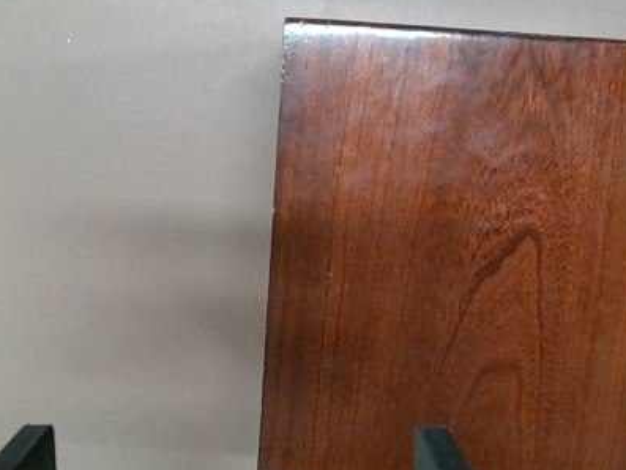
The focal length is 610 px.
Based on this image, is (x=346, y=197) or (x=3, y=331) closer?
(x=346, y=197)

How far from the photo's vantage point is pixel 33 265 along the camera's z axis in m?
0.591

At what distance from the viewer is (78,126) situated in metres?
0.560

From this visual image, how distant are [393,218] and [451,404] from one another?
132 millimetres

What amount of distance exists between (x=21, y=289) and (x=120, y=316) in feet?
0.338

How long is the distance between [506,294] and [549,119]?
11.0cm

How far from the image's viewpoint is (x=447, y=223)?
0.378 metres

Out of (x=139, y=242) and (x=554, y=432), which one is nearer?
(x=554, y=432)

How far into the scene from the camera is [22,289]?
0.596 metres

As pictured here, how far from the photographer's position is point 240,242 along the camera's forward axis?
0.593 metres

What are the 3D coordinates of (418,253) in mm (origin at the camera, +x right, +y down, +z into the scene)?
(64, 11, 382)

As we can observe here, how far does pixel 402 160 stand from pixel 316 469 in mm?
214

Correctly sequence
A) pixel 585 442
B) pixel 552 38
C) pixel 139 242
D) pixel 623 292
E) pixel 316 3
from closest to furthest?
pixel 552 38 → pixel 623 292 → pixel 585 442 → pixel 316 3 → pixel 139 242

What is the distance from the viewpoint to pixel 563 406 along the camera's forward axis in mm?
411

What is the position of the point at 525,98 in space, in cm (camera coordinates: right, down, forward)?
(12.4, -8.0, 36.2)

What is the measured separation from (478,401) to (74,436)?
44.0 cm

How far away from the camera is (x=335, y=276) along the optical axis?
1.258 feet

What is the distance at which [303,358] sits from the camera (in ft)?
1.300

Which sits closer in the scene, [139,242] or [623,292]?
[623,292]

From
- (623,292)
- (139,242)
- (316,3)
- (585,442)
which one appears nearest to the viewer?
(623,292)

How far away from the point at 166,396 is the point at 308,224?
0.343 meters

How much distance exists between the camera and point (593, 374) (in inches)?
15.99

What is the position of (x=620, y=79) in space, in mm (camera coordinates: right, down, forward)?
(178, -90, 361)
